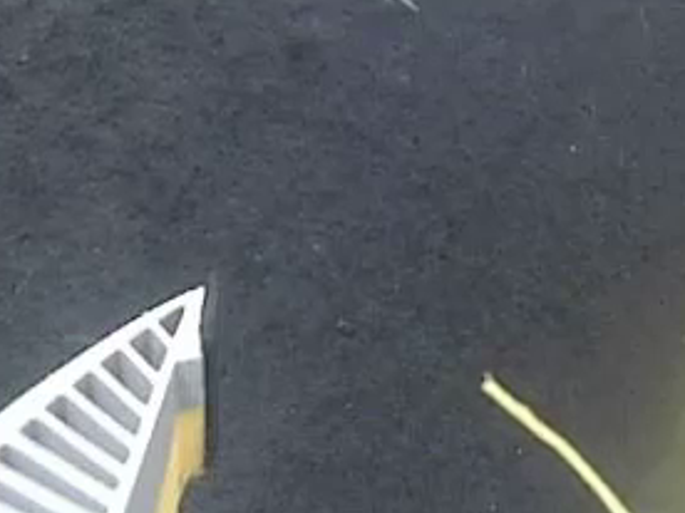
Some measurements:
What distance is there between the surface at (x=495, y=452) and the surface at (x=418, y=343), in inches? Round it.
1 in
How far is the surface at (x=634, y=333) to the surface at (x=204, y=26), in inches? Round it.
5 in
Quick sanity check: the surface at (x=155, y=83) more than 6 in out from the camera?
yes
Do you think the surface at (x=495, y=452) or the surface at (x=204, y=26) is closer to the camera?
the surface at (x=495, y=452)
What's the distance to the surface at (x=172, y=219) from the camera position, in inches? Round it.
9 in
